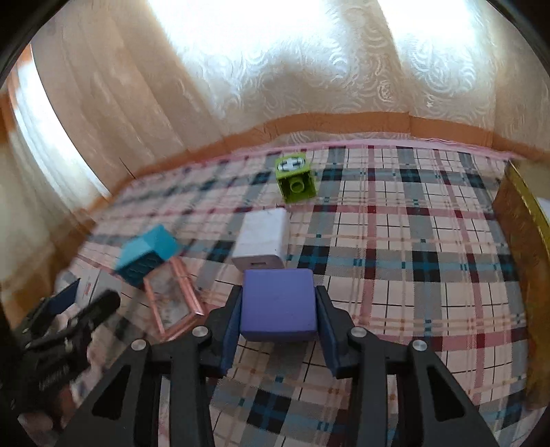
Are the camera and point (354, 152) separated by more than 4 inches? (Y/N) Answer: Y
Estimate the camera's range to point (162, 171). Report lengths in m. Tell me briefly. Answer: Relative to the camera, point (162, 171) sits at a depth of 0.388 meters.
